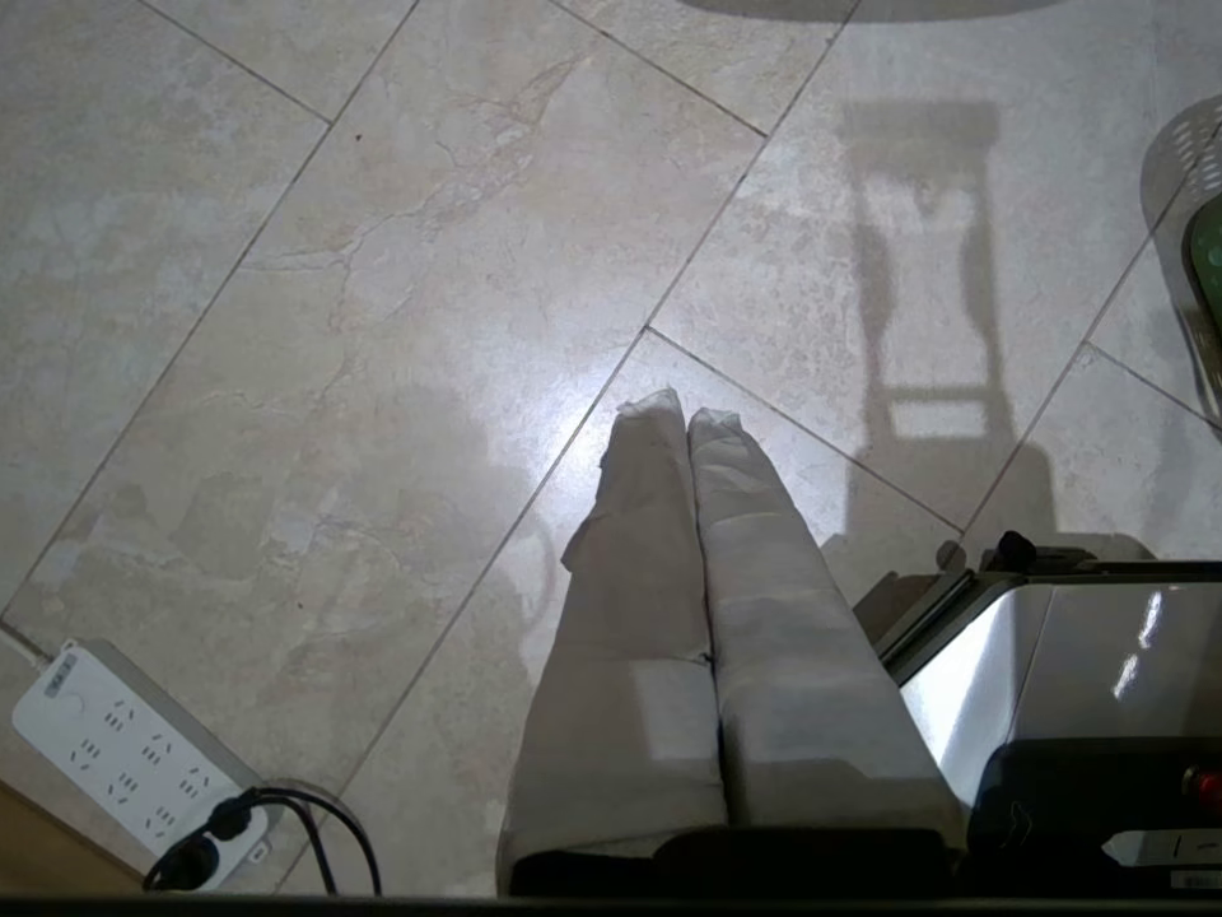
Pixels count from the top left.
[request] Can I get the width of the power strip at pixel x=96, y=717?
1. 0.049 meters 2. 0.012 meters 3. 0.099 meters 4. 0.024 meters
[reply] 3
